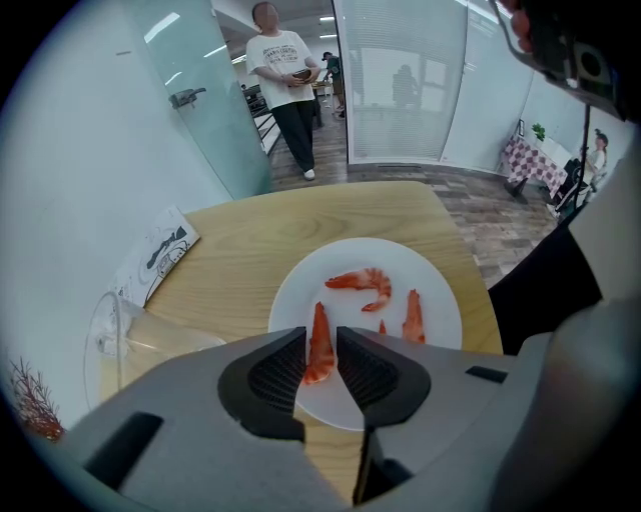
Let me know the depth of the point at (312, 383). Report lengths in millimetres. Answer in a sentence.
The camera sees the point at (312, 383) at a depth of 90 millimetres.
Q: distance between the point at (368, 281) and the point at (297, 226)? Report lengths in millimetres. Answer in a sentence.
The point at (297, 226) lies at a distance from the point at (368, 281) of about 104 millimetres.
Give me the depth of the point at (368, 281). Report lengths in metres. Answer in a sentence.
In camera coordinates, the point at (368, 281) has a depth of 0.128 metres.
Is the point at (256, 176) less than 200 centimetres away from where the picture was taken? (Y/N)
Y
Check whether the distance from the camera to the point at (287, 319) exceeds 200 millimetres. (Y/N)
N
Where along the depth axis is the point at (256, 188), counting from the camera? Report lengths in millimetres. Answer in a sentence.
The point at (256, 188) lies at roughly 1227 millimetres from the camera.
